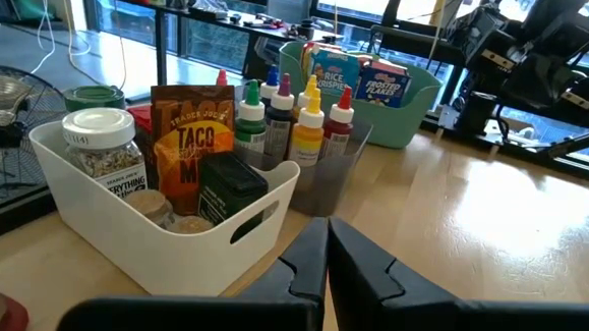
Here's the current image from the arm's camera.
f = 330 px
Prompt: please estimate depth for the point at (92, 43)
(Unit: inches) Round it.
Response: 155 inches

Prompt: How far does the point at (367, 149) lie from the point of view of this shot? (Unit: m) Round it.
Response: 0.56 metres

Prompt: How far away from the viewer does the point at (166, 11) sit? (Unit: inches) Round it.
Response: 89 inches

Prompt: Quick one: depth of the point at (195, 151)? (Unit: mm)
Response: 304 millimetres

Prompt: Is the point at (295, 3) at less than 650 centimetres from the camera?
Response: yes

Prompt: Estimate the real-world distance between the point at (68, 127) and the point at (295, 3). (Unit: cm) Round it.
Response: 310 centimetres

